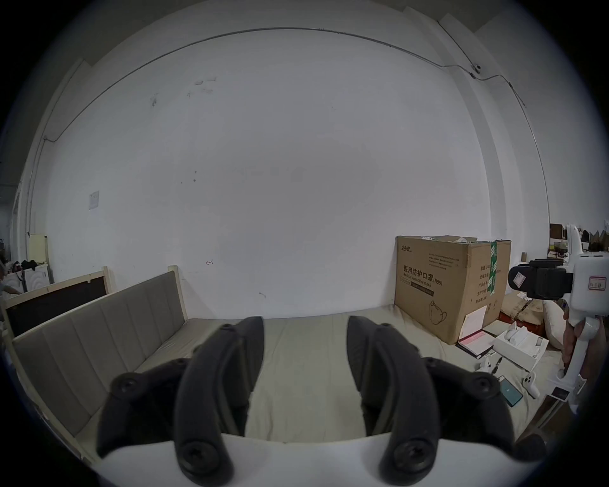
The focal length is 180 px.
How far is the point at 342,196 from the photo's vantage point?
110.4 centimetres

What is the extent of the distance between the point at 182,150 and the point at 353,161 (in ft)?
3.923

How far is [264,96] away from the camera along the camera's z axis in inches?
39.20

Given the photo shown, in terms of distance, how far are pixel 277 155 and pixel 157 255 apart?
3.575ft

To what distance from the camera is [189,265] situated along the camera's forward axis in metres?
1.037

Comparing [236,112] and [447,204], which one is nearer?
[236,112]

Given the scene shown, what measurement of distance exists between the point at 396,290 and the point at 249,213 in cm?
113.6

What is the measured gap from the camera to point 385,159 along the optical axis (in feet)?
3.634

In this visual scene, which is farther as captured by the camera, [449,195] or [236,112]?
[449,195]

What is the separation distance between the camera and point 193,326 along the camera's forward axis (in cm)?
94.3

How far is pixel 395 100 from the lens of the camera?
3.486 feet

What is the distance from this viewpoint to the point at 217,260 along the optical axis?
1.056 meters

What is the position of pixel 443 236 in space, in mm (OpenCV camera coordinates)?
(1089, -63, 1151)

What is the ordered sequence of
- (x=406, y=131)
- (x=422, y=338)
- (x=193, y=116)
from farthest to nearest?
(x=406, y=131)
(x=193, y=116)
(x=422, y=338)

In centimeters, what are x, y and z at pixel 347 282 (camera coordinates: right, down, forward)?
(27.7, 25.3, 114.5)

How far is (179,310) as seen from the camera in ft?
3.114

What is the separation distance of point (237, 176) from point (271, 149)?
0.903 feet

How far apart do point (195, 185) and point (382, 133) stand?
4.467 ft

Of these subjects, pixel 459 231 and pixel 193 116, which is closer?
pixel 193 116

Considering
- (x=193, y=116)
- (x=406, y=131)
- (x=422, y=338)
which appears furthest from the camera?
(x=406, y=131)

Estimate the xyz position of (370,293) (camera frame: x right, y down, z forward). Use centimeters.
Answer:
(45.3, 34.2, 116.8)

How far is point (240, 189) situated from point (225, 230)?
0.271m

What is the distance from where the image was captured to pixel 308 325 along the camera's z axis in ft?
3.288
